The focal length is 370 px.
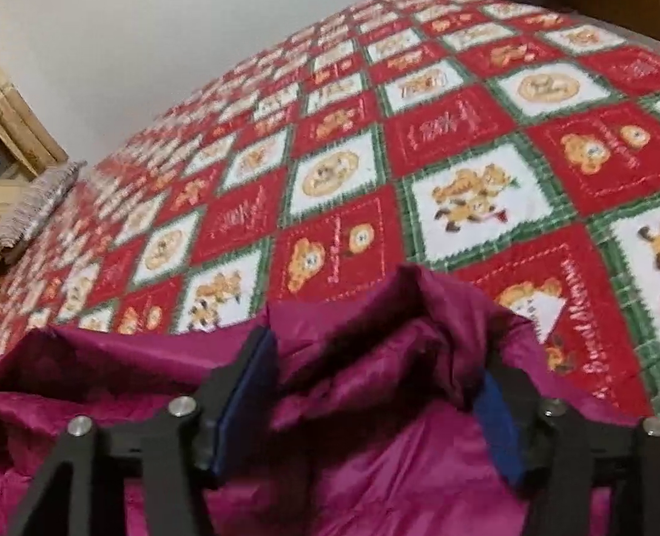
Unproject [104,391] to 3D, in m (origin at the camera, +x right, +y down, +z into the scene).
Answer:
(-0.121, 0.067, 0.167)

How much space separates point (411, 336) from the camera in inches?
4.44

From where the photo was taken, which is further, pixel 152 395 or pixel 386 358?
pixel 152 395

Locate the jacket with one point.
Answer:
[377, 462]

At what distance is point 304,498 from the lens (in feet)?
0.386

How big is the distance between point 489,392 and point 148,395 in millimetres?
150

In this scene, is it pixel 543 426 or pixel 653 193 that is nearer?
pixel 543 426

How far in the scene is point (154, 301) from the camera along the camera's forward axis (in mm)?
277

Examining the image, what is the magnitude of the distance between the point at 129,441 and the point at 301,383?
6.3cm

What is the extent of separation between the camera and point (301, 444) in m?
0.128

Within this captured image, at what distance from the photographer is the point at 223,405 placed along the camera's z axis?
0.083 metres

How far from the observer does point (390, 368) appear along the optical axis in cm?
11.2

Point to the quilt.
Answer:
(498, 129)

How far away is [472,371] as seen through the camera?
0.098m

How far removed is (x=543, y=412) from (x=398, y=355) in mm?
50

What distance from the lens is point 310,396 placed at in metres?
0.120

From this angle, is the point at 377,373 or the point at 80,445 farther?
the point at 377,373

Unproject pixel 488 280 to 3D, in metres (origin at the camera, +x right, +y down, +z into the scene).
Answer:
(0.069, 0.006, 0.155)

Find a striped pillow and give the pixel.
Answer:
(31, 208)

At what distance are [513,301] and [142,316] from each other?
0.261m
